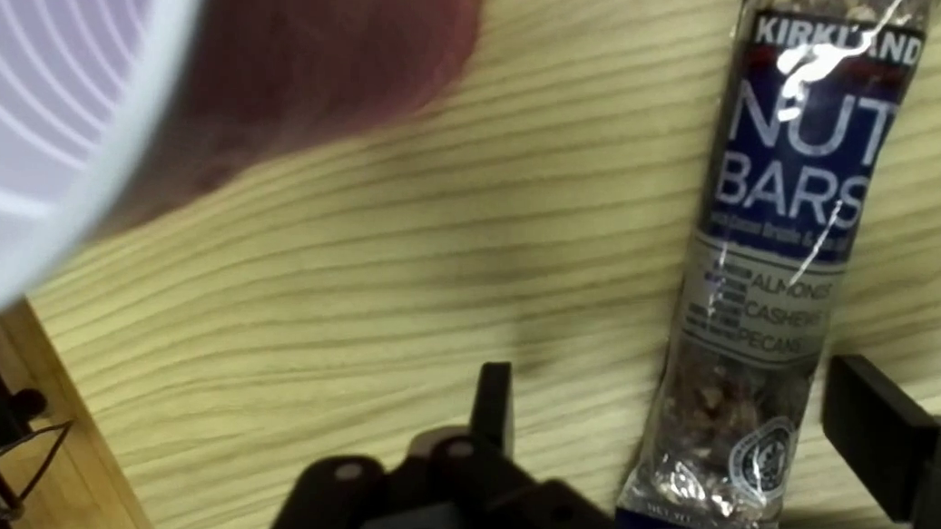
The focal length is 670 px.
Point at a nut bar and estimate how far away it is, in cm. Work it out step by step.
Position in the image: (750, 296)
Edge pixels: (692, 236), (840, 281)
Apparent size = sqrt((840 - 692)^2 + (281 - 236)^2) = 155 px
Actual size: about 3.3 cm
Distance from the camera = focal length * actual size / apparent size = 670 * 3.3 / 155 = 14.3 cm
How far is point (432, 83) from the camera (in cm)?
16.1
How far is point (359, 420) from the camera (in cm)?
19.6
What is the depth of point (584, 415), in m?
0.183
